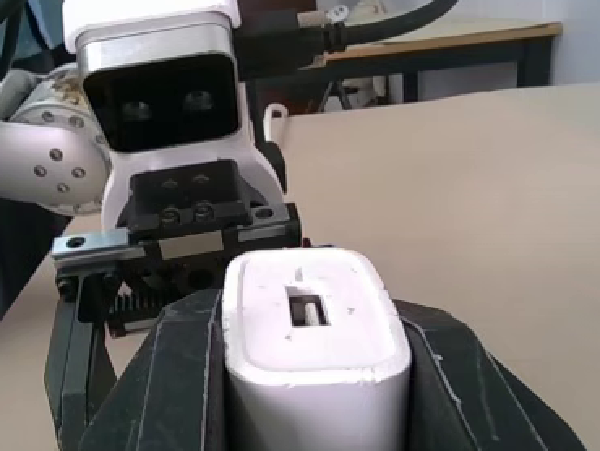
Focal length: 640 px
From this vantage point, how far off is the white charger at 313,398 (centimeters)?
7.0 centimetres

Report the depth value at point 544,429. Answer in centimeters.
6.5 centimetres

Distance of point 240,221 relative to the white charger at 313,398 (centimeters)?
11.8 centimetres

Between point 161,47 and point 544,429, what's the distance (centimeters)?
12.8 centimetres

is the camera less than 4 centimetres away from point 248,383
Write 1 for yes and 0 for no.
0

i need the depth for point 266,68
Answer in centimeters.
19.2 centimetres

Looking at this photo, what's the depth of point 498,380 (centimeters)?
7.1 centimetres

